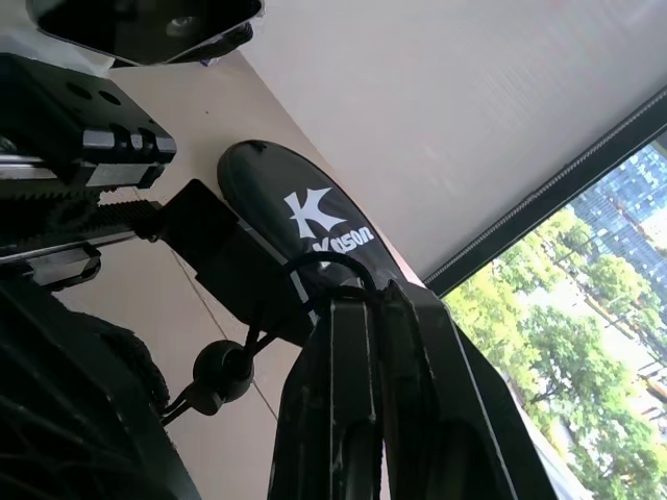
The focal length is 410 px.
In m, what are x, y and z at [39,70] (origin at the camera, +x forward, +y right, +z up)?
(0.097, -0.070, 0.044)

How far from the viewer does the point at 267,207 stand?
0.436m

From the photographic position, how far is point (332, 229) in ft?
1.561

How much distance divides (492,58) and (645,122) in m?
0.335

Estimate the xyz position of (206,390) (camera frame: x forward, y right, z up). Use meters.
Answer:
(0.120, -0.036, -0.041)

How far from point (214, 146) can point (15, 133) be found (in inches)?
16.87

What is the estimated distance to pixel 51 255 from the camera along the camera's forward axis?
0.360ft

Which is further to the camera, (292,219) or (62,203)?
(292,219)

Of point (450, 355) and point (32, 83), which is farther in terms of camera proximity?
point (32, 83)

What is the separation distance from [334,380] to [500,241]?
0.880 m

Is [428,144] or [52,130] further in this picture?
[428,144]

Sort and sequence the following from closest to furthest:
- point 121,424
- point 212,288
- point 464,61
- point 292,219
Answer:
point 121,424, point 212,288, point 292,219, point 464,61

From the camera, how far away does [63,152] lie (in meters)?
0.094

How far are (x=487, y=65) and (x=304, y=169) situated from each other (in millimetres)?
472

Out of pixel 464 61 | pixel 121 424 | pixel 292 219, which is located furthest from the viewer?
pixel 464 61

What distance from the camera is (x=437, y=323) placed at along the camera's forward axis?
0.239 ft

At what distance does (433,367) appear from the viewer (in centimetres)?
6.3

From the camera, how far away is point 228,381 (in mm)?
121

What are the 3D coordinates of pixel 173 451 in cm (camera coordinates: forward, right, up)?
(6.9, -2.6, -3.4)

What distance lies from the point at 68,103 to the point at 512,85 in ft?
2.781

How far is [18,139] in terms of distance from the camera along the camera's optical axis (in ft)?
0.309

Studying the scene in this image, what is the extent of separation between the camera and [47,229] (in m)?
0.109

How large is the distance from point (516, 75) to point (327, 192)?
501mm
